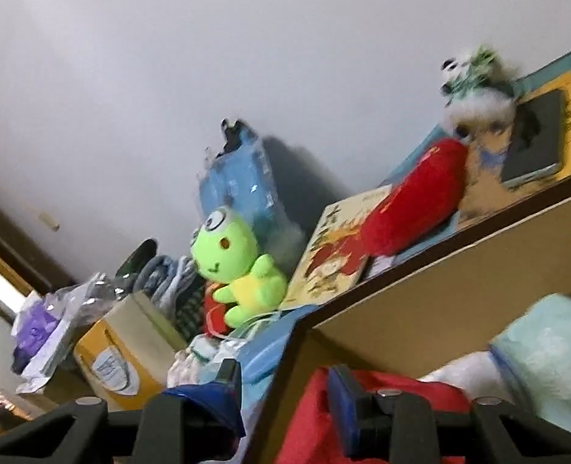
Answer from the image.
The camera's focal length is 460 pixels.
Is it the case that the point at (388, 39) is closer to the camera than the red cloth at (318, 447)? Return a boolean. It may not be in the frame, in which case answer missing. false
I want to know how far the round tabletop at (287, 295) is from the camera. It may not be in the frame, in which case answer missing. missing
